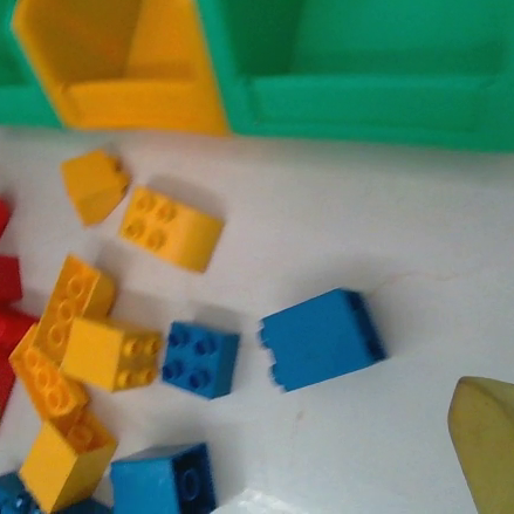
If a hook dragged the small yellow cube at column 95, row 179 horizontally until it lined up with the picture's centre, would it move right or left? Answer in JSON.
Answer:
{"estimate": "right"}
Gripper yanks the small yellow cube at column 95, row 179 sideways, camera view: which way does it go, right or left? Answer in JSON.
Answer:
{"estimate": "right"}
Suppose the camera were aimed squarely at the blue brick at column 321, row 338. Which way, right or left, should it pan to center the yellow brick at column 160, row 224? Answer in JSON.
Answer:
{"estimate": "left"}
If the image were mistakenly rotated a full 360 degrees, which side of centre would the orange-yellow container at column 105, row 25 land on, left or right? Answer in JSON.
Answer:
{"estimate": "left"}
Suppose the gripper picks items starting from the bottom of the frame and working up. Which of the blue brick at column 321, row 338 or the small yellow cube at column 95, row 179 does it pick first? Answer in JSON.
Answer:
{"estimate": "the blue brick"}
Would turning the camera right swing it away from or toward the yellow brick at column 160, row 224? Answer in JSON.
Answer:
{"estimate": "away from"}
